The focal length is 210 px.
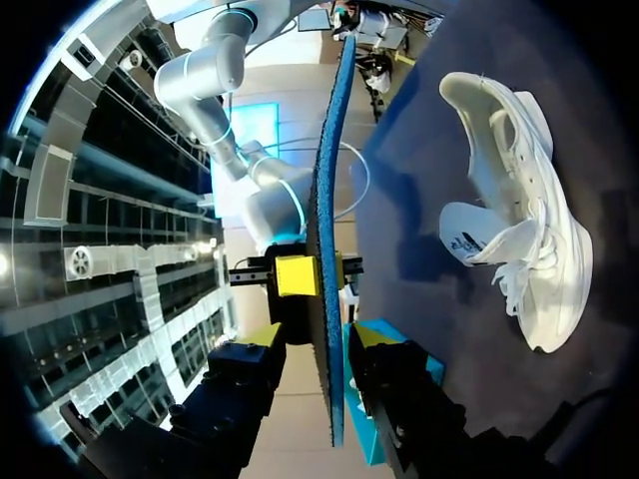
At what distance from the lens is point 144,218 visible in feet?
10.795

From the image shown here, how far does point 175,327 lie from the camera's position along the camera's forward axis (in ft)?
12.235

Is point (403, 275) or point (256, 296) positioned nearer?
point (403, 275)

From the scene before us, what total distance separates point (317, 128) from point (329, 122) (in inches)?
91.05

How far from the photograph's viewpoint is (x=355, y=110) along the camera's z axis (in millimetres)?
2130

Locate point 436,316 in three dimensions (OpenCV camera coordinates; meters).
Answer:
(0.240, 0.147, 0.361)

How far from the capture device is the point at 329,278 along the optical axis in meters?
0.074

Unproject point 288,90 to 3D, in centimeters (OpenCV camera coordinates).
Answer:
(-36.0, -185.5, 203.2)

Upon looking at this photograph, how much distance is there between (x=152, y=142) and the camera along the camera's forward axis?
9.723 ft

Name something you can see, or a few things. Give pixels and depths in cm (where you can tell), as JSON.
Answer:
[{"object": "shoe", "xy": [519, 221]}, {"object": "insole", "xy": [329, 150], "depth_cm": 7.8}]

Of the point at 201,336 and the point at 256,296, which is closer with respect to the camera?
the point at 256,296

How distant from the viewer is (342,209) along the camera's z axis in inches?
84.65

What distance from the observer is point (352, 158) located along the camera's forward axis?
210.6 centimetres

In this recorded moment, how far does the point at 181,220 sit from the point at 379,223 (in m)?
5.289

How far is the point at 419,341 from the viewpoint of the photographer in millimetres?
419

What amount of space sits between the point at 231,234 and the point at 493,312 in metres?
2.326

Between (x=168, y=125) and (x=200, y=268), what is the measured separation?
12.474 feet

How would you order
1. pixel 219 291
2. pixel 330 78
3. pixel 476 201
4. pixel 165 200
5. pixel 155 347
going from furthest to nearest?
pixel 219 291 > pixel 165 200 > pixel 155 347 > pixel 330 78 > pixel 476 201
